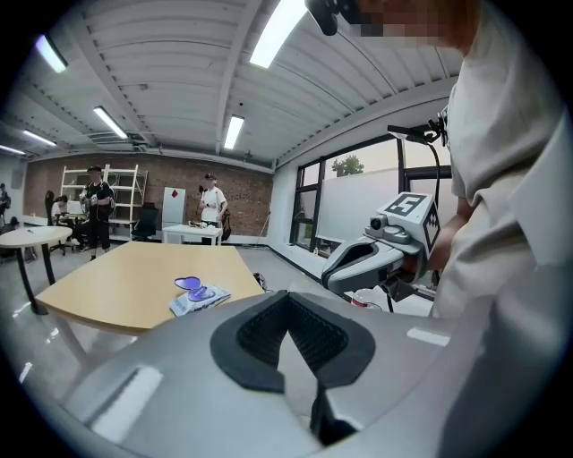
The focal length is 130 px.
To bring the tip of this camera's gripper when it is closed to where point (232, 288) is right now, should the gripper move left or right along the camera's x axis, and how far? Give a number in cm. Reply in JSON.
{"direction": "left", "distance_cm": 26.7}

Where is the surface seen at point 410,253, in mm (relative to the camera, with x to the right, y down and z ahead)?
(147, 31, 125)

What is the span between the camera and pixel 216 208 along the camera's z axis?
7.999ft

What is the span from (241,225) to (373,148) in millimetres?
4194

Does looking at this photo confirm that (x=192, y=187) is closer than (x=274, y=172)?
Yes

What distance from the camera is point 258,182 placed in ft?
14.893

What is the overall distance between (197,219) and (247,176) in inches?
84.51

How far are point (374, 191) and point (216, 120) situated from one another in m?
3.354

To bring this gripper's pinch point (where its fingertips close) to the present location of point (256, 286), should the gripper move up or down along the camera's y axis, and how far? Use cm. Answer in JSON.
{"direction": "down", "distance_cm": 25.0}

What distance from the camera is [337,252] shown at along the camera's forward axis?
0.196 metres

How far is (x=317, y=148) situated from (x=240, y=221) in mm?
3210

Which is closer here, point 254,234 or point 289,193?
point 289,193

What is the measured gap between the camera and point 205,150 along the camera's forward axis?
352.3 cm

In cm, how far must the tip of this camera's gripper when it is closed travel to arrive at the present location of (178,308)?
48.9

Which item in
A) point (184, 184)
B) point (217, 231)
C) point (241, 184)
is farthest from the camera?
point (241, 184)

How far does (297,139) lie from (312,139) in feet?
1.292

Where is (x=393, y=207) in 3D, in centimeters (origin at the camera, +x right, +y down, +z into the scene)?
(17.0, -3.2, 18.1)

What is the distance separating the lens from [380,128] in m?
1.604

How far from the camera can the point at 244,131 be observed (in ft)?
8.680

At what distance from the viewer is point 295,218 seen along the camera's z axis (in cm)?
389.7

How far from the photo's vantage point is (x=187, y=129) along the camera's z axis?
7.792 ft

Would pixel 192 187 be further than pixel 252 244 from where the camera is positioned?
No

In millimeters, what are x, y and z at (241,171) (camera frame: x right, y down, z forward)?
(-1503, -1867, 4195)

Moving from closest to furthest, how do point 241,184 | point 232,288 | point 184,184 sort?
point 232,288 < point 184,184 < point 241,184

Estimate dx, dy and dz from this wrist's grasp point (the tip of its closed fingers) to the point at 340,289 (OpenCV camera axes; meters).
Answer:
(0.055, 0.019, 0.032)

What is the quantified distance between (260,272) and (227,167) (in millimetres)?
3412

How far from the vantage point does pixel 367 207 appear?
2.033 meters
